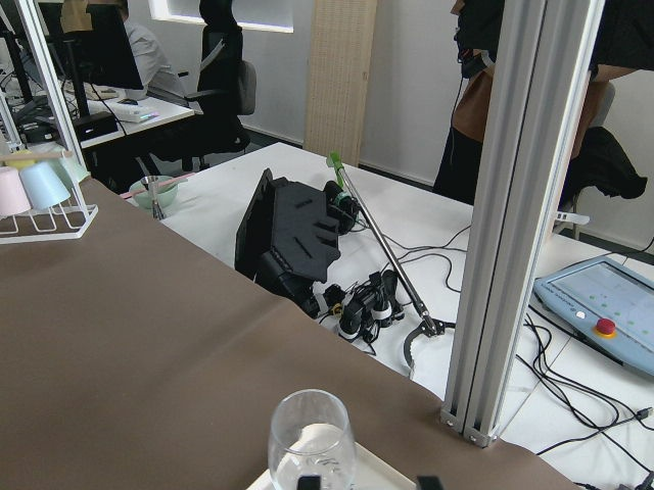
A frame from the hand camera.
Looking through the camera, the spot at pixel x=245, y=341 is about seventy-four centimetres away.
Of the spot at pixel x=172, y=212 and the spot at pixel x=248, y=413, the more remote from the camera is the spot at pixel x=172, y=212.
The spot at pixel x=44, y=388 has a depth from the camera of sixty-eight centimetres.
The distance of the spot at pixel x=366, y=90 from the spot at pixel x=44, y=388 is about two hundred thirty-six centimetres.
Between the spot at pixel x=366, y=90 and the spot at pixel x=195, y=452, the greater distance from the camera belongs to the spot at pixel x=366, y=90.
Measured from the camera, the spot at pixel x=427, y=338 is eighty-seven centimetres away.
